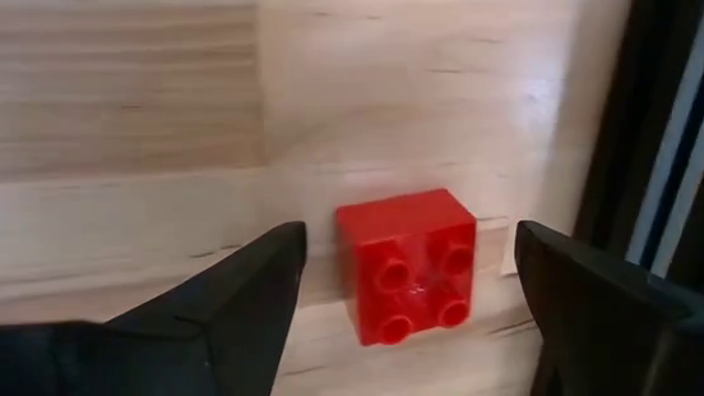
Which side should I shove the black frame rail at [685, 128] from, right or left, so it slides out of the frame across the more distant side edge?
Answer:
right
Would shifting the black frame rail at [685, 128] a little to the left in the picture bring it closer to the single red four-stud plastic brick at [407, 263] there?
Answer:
yes
